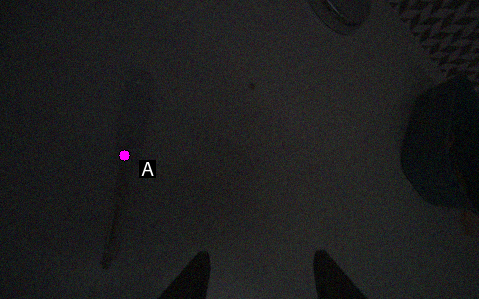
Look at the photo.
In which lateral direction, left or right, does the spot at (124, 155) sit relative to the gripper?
left

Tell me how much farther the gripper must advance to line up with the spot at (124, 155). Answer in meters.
approx. 0.065 m

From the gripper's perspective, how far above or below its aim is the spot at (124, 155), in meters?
up by 0.025 m

